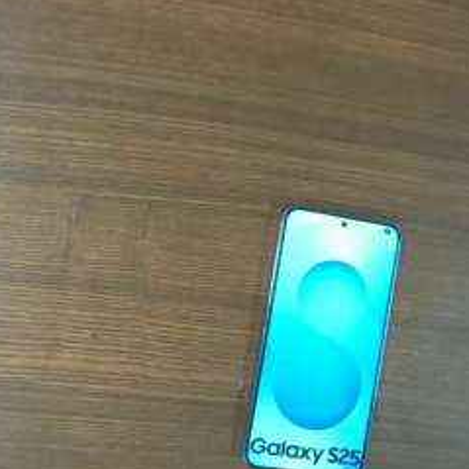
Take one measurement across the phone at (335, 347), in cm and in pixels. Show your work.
True span: about 6.9 cm
Endpoints: (264, 335), (382, 355)
Span in the image = sqrt((382 - 264)^2 + (355 - 335)^2) = 120 px
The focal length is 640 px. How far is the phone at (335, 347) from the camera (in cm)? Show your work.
Depth = focal length * true span / span in the image = 640 * 6.9 / 120 = 36.8 cm
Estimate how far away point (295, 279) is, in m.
0.353
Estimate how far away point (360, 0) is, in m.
0.369
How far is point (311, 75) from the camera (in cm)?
36.4
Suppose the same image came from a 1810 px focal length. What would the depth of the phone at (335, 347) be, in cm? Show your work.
Depth = focal length * true span / span in the image = 1810 * 6.9 / 120 = 104.1 cm
